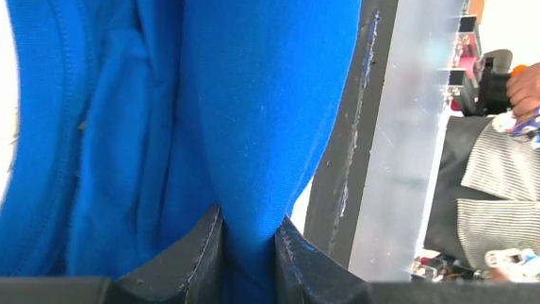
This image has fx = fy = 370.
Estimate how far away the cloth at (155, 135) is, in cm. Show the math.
Actual size ≈ 10.3 cm
Opposite edges: (19, 117), (318, 157)
Size in the image = sqrt((318 - 19)^2 + (157 - 117)^2) = 302 px
Distance from the camera = focal length * actual size / size in the image = 370 * 10.3 / 302 = 12.6 cm
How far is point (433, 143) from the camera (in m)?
0.698
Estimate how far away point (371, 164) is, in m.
0.428
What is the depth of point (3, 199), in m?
0.127
